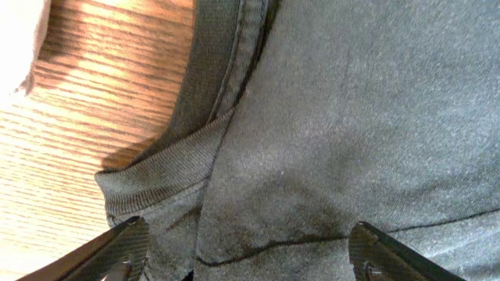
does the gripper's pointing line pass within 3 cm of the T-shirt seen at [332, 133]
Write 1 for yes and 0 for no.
0
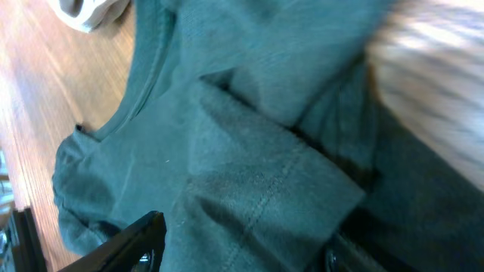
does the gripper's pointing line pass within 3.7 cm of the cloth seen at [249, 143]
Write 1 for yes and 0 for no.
1
